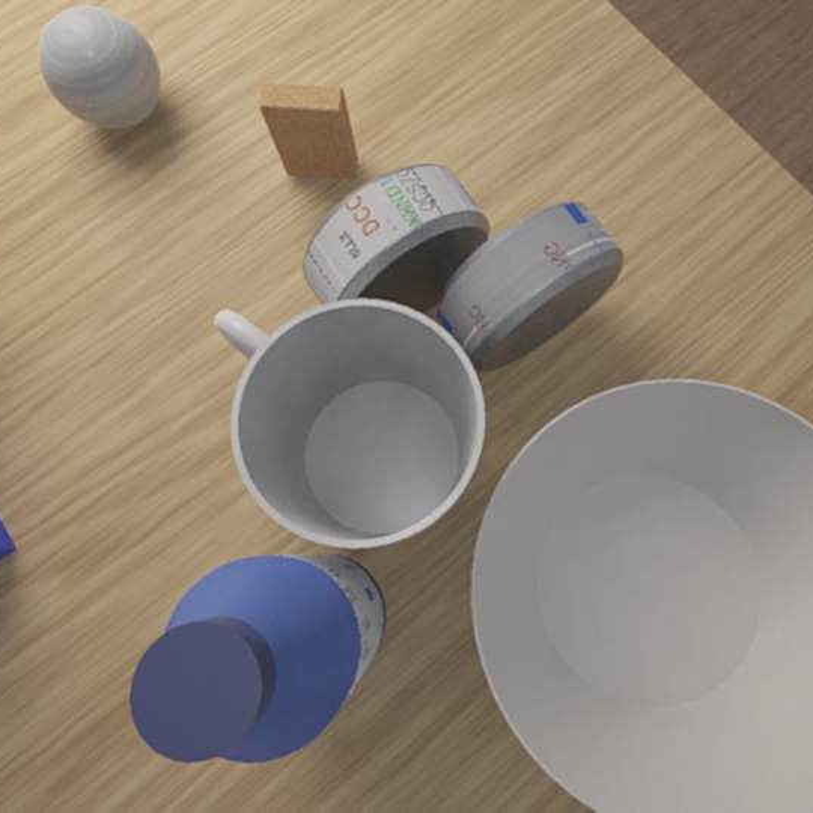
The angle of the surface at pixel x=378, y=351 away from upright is 3°.
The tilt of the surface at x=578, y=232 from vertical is 64°.
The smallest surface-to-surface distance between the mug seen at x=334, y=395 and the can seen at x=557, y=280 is 11 mm.
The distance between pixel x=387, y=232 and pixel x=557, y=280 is 70 mm.
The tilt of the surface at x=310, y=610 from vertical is 27°.
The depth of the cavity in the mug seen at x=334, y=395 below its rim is 92 mm.
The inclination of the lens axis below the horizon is 77°.
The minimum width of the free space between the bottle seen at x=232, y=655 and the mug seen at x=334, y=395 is 7 mm.
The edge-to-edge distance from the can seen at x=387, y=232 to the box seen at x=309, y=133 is 53 mm.
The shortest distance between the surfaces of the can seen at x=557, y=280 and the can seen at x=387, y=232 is 13 mm.
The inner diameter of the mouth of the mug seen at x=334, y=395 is 85 mm.
